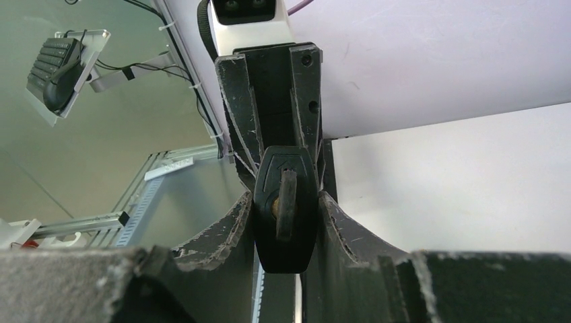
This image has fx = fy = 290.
Query: What's the depth of the surface at [15, 150] in this frame? I need it in cm.
Result: Roughly 114.1 centimeters
Query: Between the surface at [245, 105] and the surface at [257, 238], what's closest to the camera?
Result: The surface at [257, 238]
Query: What depth would a depth sensor at the camera report for the surface at [104, 145]? I need it in cm.
Result: Roughly 127.0 centimeters
Query: How far from the surface at [104, 145] is the surface at [245, 105]? I need it in cm.
Result: Roughly 132.7 centimeters
Query: farther from camera: the surface at [550, 198] or the surface at [502, 140]?
Result: The surface at [502, 140]
Query: Tell me the distance between the surface at [257, 238] and the surface at [550, 198]. I need it in cm.
Result: Roughly 63.0 centimeters
Query: The surface at [413, 49] is less than 110 centimeters from camera, true? Answer yes or no.
Result: Yes
